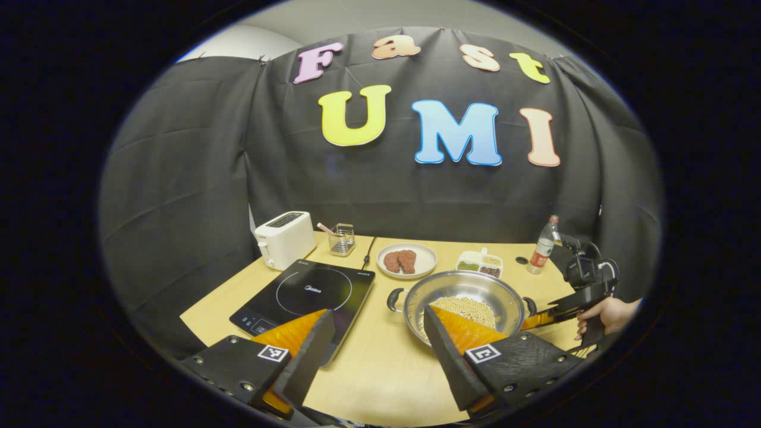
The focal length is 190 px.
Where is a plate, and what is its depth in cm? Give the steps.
Location: (426, 259)
Endpoints: (376, 260), (437, 260)
Size in the image = 437 - 376 = 61 px
True size: about 22.3 cm
Depth = focal length * true size / size in the image = 190 * 22.3 / 61 = 69.5 cm
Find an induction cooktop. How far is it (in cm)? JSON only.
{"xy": [315, 286], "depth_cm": 48.0}
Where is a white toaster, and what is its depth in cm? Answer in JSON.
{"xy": [286, 239], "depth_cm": 61.0}
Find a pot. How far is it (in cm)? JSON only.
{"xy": [468, 284], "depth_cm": 47.0}
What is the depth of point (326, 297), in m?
0.438
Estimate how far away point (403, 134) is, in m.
0.732
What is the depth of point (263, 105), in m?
0.767
